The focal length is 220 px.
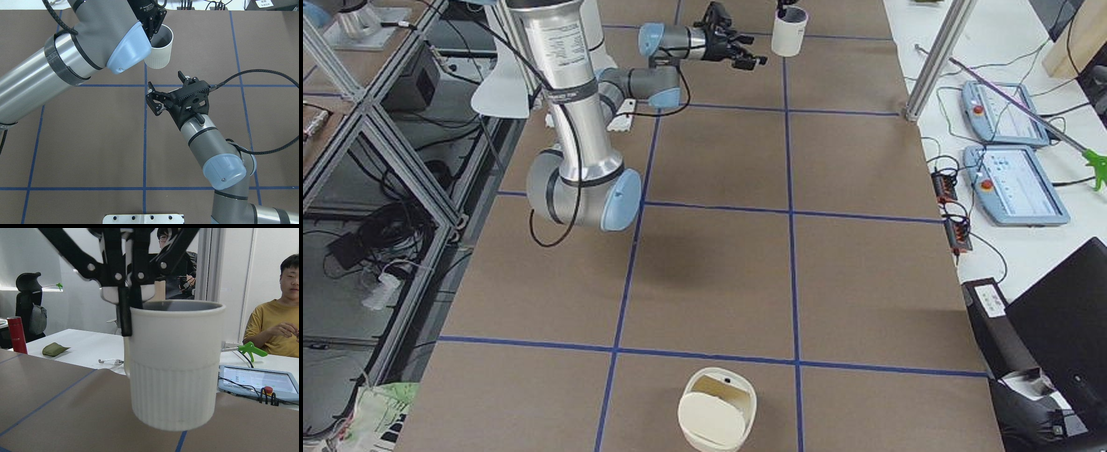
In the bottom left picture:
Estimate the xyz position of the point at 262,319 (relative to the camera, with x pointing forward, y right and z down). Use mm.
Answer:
(1489, 774, -132)

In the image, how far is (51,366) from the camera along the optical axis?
86.0cm

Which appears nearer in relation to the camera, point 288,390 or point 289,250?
point 288,390

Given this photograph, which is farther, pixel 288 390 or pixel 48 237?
pixel 288 390

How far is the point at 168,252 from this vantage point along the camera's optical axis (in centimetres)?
16.2

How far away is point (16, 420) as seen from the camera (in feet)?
1.805

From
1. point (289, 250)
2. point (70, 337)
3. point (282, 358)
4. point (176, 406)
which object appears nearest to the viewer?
point (176, 406)

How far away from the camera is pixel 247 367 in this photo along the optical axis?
106.8cm

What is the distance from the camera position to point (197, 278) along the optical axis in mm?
1125

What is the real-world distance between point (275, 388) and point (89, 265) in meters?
0.905

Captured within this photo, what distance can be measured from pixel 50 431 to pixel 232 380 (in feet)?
2.296

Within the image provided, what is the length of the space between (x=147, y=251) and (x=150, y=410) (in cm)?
11.9

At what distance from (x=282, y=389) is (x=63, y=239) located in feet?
3.045

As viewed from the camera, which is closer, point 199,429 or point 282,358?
point 199,429

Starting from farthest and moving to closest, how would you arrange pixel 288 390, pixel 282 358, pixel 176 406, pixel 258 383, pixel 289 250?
pixel 289 250
pixel 282 358
pixel 258 383
pixel 288 390
pixel 176 406

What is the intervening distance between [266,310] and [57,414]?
144.6cm

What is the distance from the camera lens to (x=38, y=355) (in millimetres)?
1221

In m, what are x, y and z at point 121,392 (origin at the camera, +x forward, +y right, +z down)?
(0.676, -0.090, 0.167)

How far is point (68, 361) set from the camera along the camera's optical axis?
1.138 meters

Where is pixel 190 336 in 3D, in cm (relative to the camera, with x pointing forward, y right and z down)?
(14.5, 2.7, -0.2)

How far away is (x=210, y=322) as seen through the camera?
14.8 centimetres

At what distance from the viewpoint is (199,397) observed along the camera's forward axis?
0.163 meters

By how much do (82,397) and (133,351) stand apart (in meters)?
0.545
